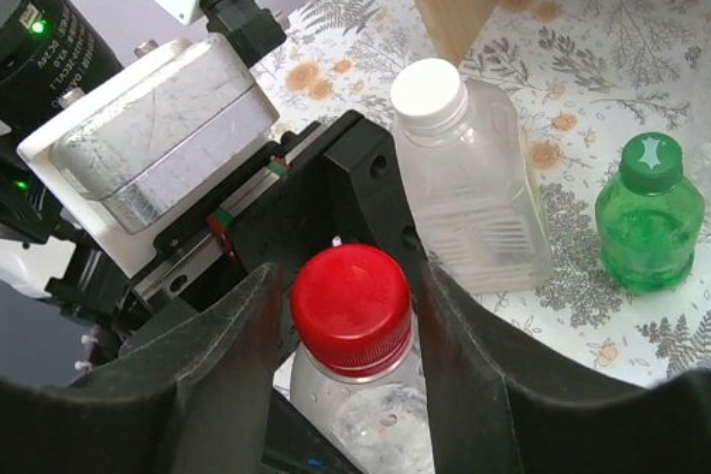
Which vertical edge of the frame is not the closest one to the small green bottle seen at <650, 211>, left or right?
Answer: left
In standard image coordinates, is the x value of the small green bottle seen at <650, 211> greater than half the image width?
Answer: yes
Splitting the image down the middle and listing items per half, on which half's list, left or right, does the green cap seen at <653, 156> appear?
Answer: right
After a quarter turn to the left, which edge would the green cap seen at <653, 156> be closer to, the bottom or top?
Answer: top
